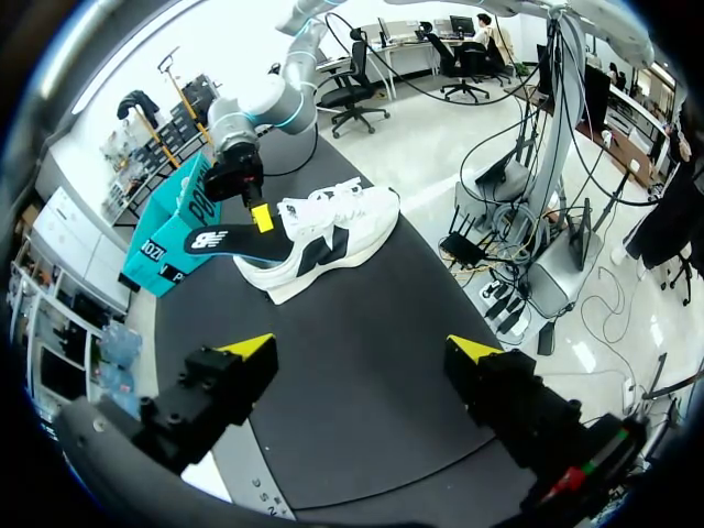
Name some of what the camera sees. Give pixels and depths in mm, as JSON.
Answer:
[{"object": "insole", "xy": [221, 241], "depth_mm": 315}, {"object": "sneaker", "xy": [331, 226], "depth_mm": 347}]

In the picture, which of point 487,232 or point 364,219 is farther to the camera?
point 487,232

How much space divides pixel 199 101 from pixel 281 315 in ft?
9.51

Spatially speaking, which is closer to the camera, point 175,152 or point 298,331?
point 298,331

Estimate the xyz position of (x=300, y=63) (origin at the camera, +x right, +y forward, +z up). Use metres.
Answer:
(-0.130, 0.383, 0.454)

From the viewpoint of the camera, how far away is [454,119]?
195.0 cm

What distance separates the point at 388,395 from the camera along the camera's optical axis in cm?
26.8

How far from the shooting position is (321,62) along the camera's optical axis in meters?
2.13

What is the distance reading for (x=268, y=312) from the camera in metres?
0.38

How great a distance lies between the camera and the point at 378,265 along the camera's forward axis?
0.38m

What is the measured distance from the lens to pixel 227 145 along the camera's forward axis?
0.35 m

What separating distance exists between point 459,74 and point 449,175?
1713 mm

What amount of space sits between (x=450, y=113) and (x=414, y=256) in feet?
8.12

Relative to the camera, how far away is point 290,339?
1.137ft

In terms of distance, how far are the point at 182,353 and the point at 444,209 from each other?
1.48 m

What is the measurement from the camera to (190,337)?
0.40 m

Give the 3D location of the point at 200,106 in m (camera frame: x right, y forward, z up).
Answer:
(-1.819, 1.790, 1.778)

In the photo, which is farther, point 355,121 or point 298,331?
point 355,121
